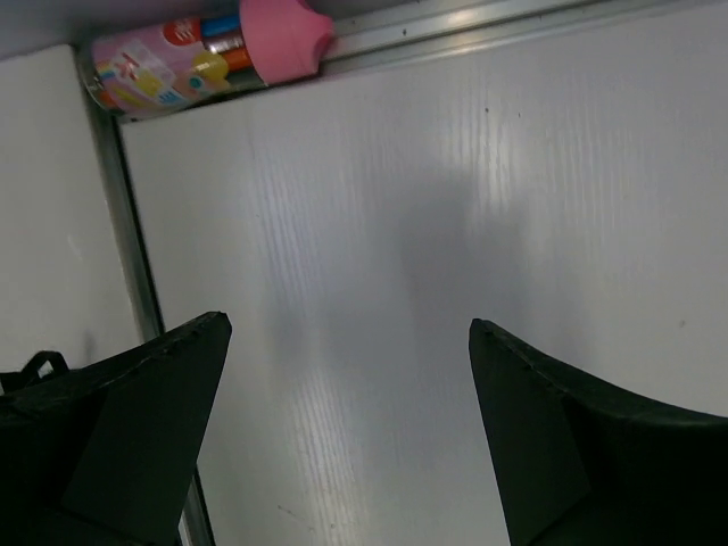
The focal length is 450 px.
Work out how far the spot at <447, 311> is from the camera's viewpoint. Answer in a sentence.

The photo places the spot at <447, 311> at a depth of 9.8 inches.

How far into the scene is the spot at <283, 237>, counting from the camera? Tell me briefly.

The depth of the spot at <283, 237> is 10.2 inches.

Identify the one closer to the camera: the spot at <100, 479> or the pink bottle seen at <211, 51>. Answer in a sentence.

Looking at the spot at <100, 479> and the pink bottle seen at <211, 51>, what sits nearer the lens is the spot at <100, 479>.

What is the distance between the spot at <451, 269> and the pink bottle seen at <211, 51>, measured point to point? Answer in a sentence.

A string stretched from the spot at <451, 269> to the pink bottle seen at <211, 51> would measure 6.6 inches.

